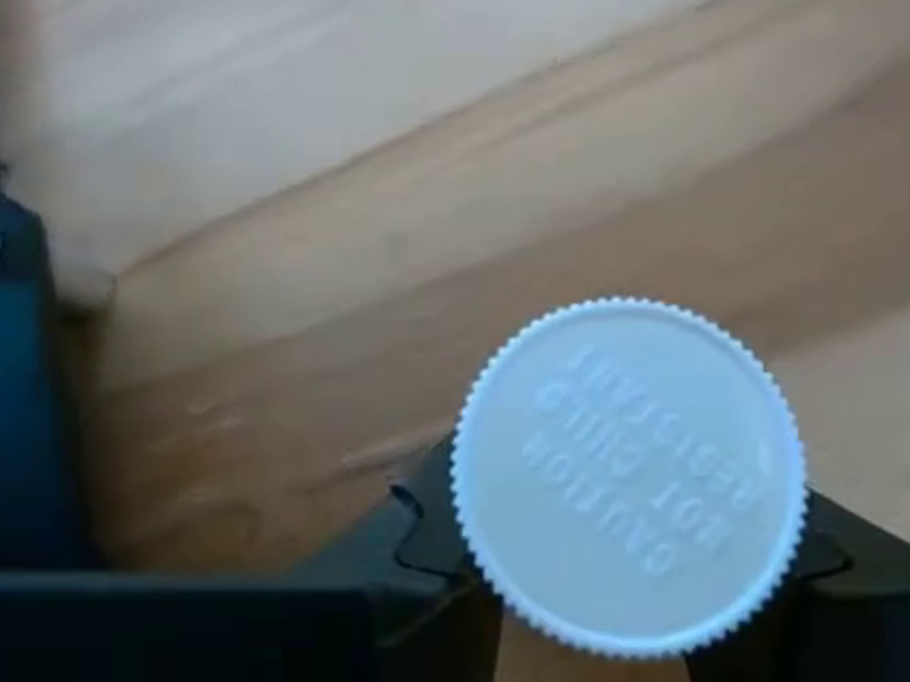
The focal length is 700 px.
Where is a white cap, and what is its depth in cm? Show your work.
Location: (631, 491)
Endpoints: (629, 300), (629, 657)
Size in the image = 657 - 300 = 357 px
True size: about 2.9 cm
Depth = focal length * true size / size in the image = 700 * 2.9 / 357 = 5.7 cm
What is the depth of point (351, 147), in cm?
13.7
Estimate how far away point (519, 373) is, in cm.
6.0
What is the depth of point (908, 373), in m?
0.110
